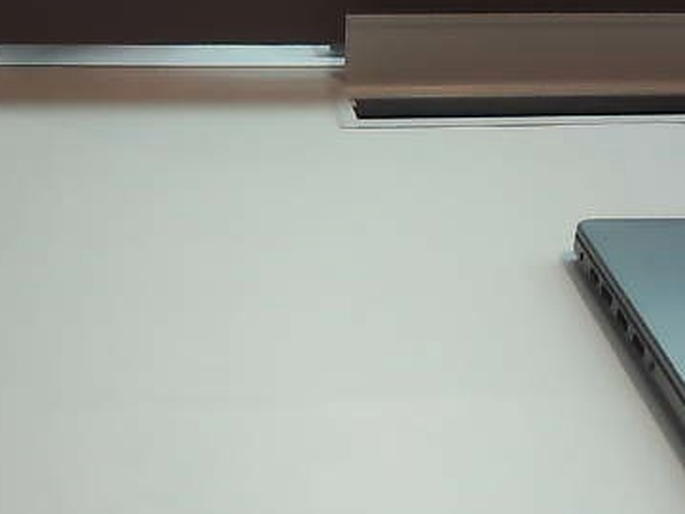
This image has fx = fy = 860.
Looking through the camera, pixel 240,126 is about 64.3 cm away.
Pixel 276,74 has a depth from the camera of 75.5 cm.
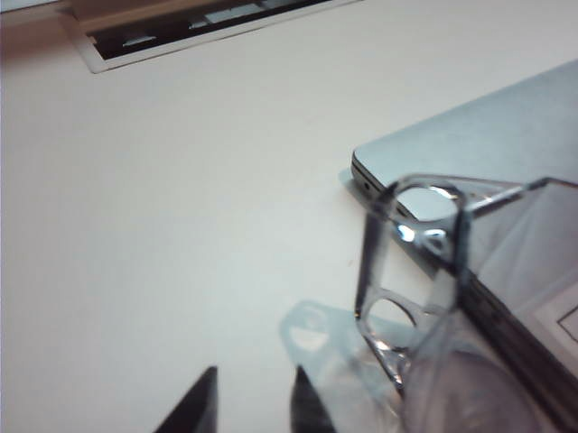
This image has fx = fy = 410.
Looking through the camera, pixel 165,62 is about 35.2 cm away.
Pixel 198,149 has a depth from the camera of 28.2 cm.
